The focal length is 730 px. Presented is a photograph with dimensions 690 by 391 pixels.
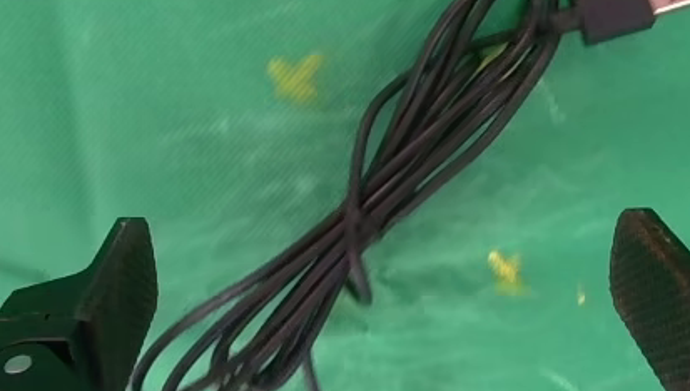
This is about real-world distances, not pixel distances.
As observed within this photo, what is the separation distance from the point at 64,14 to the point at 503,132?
0.396 feet

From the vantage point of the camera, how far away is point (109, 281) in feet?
0.402

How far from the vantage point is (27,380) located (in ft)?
0.315

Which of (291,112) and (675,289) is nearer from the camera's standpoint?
(675,289)

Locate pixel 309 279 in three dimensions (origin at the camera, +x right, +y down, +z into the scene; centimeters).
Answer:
(-0.9, 2.2, 19.0)

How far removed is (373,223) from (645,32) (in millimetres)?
96

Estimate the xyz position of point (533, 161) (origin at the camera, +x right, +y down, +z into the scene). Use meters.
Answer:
(0.054, -0.010, 0.210)

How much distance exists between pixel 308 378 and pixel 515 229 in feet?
0.244

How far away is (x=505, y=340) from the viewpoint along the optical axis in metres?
0.221

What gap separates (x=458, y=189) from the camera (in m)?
0.208

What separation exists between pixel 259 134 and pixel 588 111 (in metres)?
0.094

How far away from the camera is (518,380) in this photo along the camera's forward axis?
8.87 inches

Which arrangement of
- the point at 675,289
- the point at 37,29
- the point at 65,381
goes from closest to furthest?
1. the point at 65,381
2. the point at 675,289
3. the point at 37,29

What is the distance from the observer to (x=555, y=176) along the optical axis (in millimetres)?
212

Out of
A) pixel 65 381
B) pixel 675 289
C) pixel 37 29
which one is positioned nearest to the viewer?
pixel 65 381

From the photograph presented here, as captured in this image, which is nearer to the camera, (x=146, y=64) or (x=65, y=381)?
(x=65, y=381)

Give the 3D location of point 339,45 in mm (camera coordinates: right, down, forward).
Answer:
(-1, -40, 193)

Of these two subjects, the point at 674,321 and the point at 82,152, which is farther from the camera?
the point at 82,152

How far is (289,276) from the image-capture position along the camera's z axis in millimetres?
190

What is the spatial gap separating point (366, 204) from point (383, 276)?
0.029m

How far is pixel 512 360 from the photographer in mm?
223

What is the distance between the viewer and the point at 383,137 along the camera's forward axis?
0.192 metres

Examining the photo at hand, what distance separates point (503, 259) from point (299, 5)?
9.3cm
